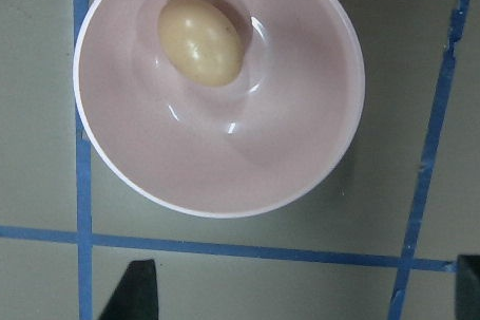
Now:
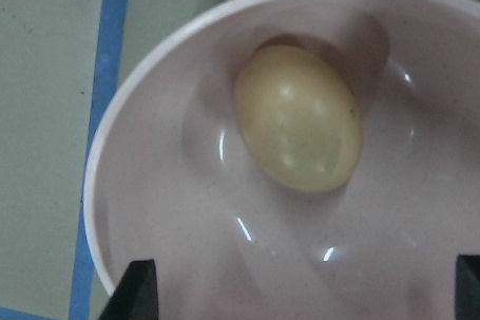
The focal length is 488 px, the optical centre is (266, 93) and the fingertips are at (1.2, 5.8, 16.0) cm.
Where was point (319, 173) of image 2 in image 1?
[218, 74]
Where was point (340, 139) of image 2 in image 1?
[227, 49]
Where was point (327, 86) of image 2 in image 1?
[213, 17]
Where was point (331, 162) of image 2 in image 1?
[224, 66]
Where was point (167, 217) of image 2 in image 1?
[130, 117]
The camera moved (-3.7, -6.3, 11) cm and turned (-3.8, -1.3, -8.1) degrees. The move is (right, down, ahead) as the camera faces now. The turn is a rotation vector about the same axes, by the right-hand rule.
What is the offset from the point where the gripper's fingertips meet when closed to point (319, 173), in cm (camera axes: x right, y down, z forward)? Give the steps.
Same point in image 1: (218, 74)
Lens distortion: small
Corrected for the turn = (218, 74) rotated by (3.8, 1.3, 8.1) degrees = (234, 36)
Shift in y = 36 - 173 = -137 px
Pixels from centre = 36 - 93 = -57 px
Depth = (focal length · move down - pixels from centre · move ahead) / shift = (488 · (-6.3) - (-57) · 11) / (-137) = (-3074.4 - (-627)) / (-137) = -2447.4 / (-137) = 17.9 cm
Right of the camera = (x - centre x) · depth / focal length = (319 - 266) · 17.9 / 488 = 1.9 cm
Down from the camera = (y - centre y) · depth / focal length = (173 - 93) · 17.9 / 488 = 2.9 cm
From the fingertips = (right, down, depth) - fingertips = (1.9, 2.9, 17.9) - (1.2, 5.8, 16.0) = (0.7, -2.9, 1.9) cm
Would the fingertips close on that exact spot? no
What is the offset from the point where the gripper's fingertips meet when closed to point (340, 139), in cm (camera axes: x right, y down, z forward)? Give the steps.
Same point in image 1: (227, 49)
Lens distortion: small
Corrected for the turn = (227, 49) rotated by (3.8, 1.3, 8.1) degrees = (247, 12)
Shift in y = 12 - 139 = -127 px
Pixels from centre = 12 - 93 = -81 px
Depth = (focal length · move down - pixels from centre · move ahead) / shift = (488 · (-6.3) - (-81) · 11) / (-127) = (-3074.4 - (-891)) / (-127) = -2183.4 / (-127) = 17.2 cm
Right of the camera = (x - centre x) · depth / focal length = (340 - 266) · 17.2 / 488 = 2.6 cm
Down from the camera = (y - centre y) · depth / focal length = (139 - 93) · 17.2 / 488 = 1.6 cm
From the fingertips = (right, down, depth) - fingertips = (2.6, 1.6, 17.2) - (1.2, 5.8, 16.0) = (1.4, -4.2, 1.2) cm
Would the fingertips close on that exact spot? no
